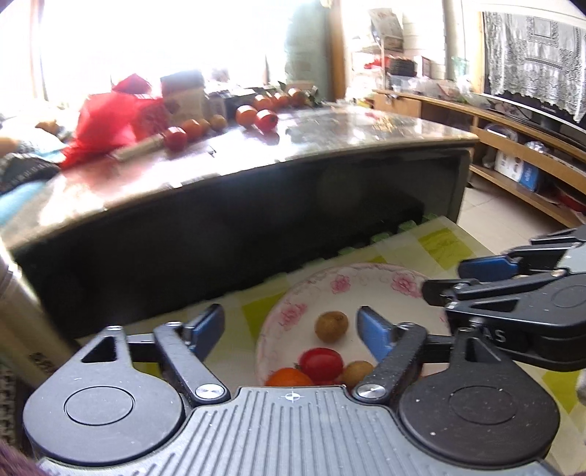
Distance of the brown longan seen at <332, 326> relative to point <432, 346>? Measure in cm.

13.3

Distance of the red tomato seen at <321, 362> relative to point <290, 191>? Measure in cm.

14.7

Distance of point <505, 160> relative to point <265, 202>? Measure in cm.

124.1

